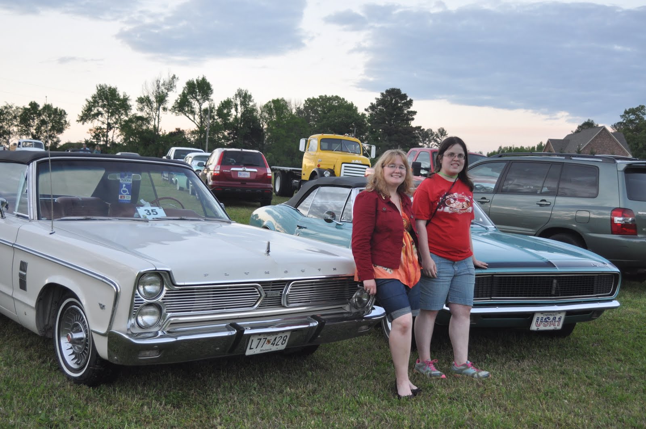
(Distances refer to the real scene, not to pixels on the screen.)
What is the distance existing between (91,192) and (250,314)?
1.96 meters

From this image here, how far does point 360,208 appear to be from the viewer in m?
3.72

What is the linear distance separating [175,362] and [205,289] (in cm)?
44

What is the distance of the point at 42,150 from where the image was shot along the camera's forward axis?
15.5 feet

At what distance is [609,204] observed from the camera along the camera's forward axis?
7.51 metres

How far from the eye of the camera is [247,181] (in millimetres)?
15562

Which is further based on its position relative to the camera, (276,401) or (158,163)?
(158,163)

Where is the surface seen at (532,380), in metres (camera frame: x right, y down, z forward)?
(1.57, 1.24, 4.37)

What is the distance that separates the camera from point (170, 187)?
5.11 metres

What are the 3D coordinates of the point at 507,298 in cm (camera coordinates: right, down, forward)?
(148, 67, 470)

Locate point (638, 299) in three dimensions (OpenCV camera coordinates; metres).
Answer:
(4.00, 1.08, 7.40)

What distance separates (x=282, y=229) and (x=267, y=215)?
60 centimetres

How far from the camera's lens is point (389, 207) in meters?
3.77

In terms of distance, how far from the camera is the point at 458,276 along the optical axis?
13.9ft

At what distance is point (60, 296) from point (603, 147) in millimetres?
81461

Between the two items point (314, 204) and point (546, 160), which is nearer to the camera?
point (314, 204)

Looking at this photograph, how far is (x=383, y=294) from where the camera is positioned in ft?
12.2

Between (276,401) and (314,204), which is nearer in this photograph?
(276,401)

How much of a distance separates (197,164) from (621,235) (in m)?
16.1

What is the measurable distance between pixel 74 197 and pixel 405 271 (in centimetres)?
259

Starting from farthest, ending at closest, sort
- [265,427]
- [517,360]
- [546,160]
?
[546,160] > [517,360] > [265,427]

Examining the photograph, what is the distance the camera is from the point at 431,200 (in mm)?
4188

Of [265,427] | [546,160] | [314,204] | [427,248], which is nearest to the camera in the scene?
[265,427]
